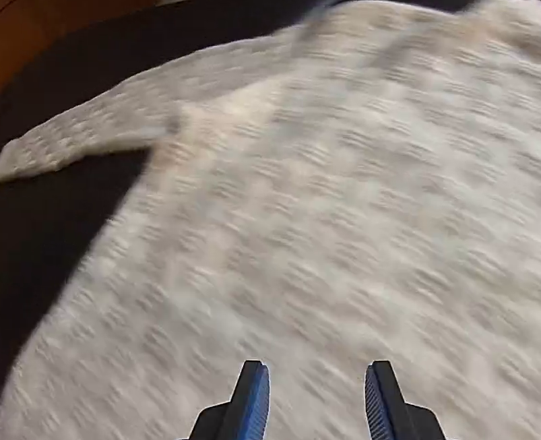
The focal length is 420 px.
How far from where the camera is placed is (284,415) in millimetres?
166

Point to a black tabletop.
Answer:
(42, 115)

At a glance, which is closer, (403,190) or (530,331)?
(530,331)

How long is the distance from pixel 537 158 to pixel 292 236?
14.4 centimetres

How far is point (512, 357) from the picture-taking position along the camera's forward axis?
142 millimetres

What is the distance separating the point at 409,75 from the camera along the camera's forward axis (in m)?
0.262

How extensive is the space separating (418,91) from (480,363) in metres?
0.179

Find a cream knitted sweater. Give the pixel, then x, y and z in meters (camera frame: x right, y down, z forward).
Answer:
(426, 230), at (0.075, 0.004, 0.191)

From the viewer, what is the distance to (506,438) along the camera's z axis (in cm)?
12.5

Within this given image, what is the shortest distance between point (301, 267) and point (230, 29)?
0.355m

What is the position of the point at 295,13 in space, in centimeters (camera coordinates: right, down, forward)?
(2.2, -23.0, 42.1)

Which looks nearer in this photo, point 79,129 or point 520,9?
point 520,9

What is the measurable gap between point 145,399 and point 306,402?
8.7 centimetres

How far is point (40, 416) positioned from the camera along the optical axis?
212 millimetres

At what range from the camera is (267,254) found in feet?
0.719

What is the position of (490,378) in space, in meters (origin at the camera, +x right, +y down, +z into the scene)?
(0.087, 0.063, 0.141)

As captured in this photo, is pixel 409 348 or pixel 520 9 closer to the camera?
pixel 409 348

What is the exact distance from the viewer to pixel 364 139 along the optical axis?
0.242 meters

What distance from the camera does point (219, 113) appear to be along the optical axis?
0.291 meters
